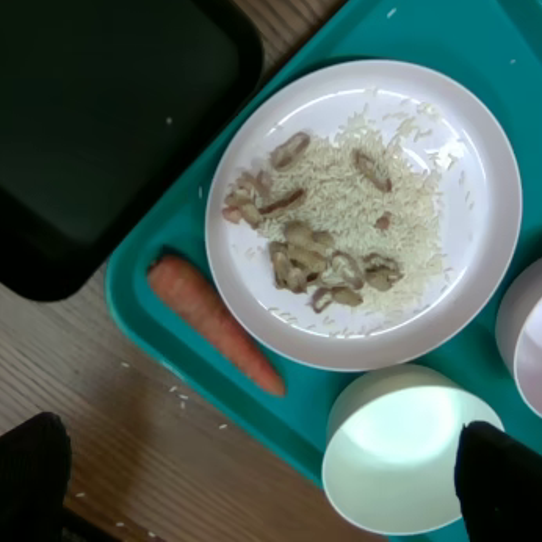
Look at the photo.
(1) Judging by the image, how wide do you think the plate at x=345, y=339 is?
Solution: About 7in across.
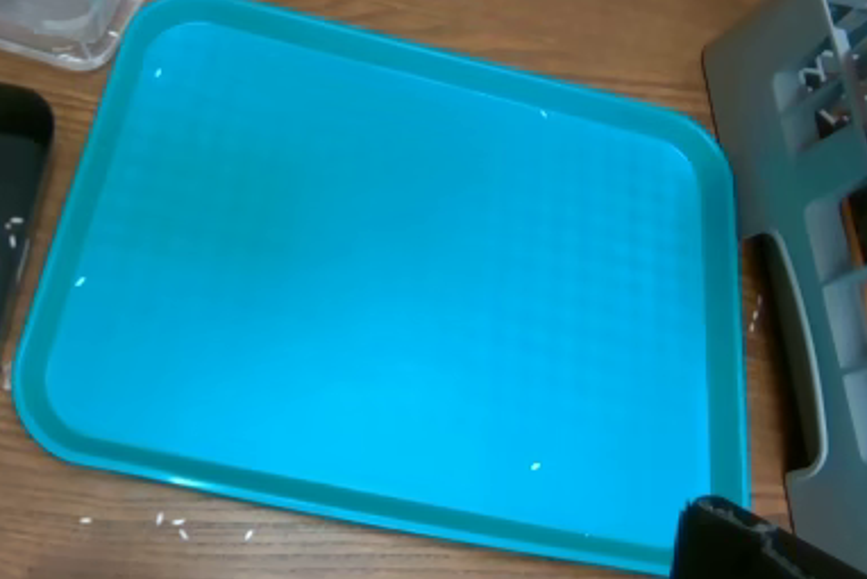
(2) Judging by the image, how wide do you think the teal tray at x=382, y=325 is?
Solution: About 16in across.
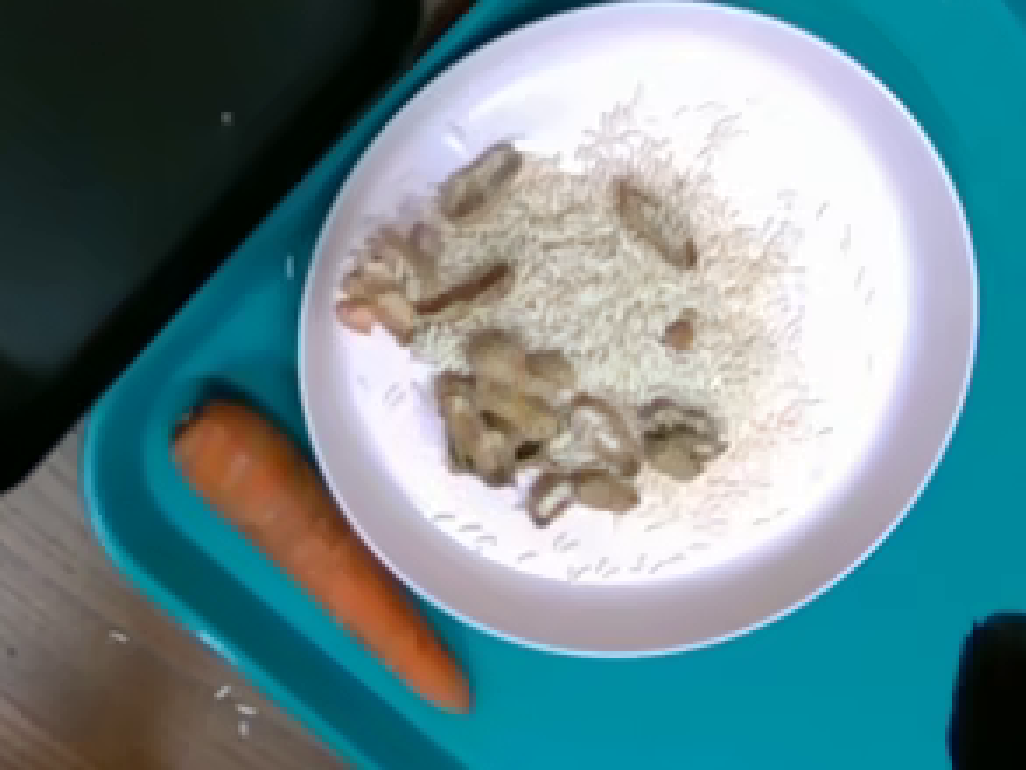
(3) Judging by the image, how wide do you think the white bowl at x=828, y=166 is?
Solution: About 7in across.
